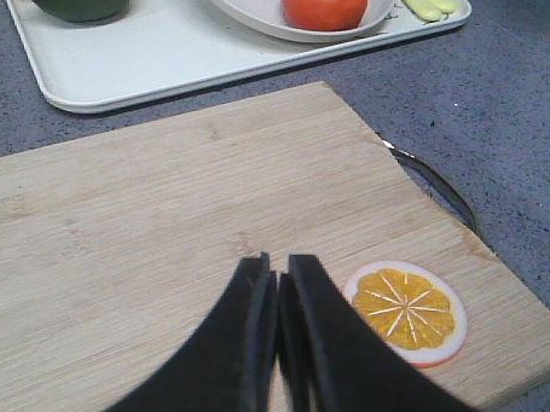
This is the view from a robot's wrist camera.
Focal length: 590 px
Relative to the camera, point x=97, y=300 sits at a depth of 29 cm.
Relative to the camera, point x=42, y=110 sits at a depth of 41 cm.
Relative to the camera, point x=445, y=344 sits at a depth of 28 cm.
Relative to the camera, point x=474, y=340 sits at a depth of 28 cm.
